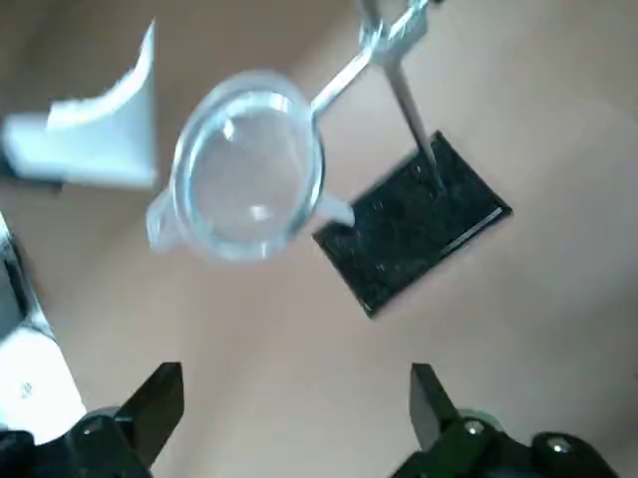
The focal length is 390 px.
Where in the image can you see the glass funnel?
(249, 184)

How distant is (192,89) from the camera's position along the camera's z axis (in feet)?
2.089

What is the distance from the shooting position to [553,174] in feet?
1.404

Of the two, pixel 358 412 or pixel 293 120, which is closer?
pixel 293 120

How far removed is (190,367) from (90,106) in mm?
461

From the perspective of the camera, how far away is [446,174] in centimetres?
46.1

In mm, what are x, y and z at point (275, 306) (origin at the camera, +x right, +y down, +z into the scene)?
(-62, 86, 537)

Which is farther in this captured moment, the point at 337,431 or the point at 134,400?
the point at 337,431

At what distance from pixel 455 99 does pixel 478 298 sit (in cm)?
24.5

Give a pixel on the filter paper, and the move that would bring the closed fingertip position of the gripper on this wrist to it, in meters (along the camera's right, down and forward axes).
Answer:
(100,138), offset (-0.111, -0.108, 0.051)

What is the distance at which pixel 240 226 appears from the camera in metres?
0.208

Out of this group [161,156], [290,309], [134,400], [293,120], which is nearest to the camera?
[134,400]

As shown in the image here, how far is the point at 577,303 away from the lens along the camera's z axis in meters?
0.406

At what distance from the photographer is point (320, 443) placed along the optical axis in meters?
0.494

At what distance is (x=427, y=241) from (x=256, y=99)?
1.040 feet

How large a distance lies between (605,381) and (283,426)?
1.234 feet

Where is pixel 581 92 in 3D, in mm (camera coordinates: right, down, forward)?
(290, -170, 426)

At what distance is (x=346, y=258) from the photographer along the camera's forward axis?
0.495 metres

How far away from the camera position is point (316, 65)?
0.556 metres
